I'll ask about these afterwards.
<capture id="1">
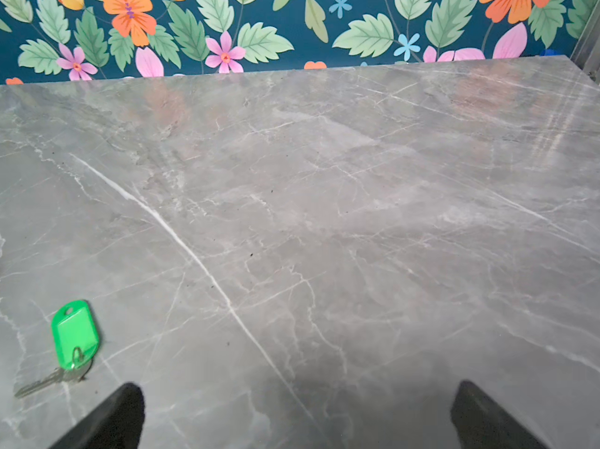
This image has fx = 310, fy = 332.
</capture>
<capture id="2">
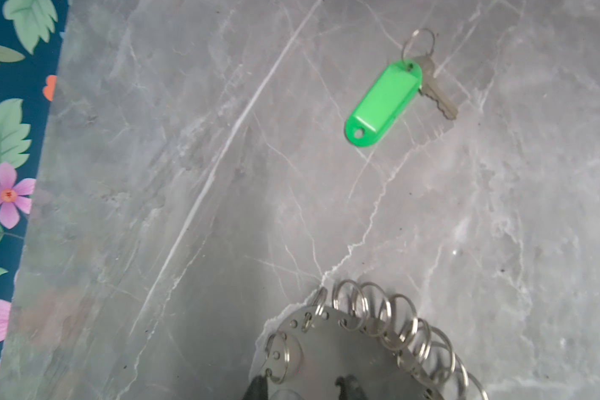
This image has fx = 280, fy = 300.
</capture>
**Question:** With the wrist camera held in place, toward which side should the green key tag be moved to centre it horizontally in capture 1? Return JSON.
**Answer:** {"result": "right"}

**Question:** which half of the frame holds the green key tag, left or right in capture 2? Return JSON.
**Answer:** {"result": "right"}

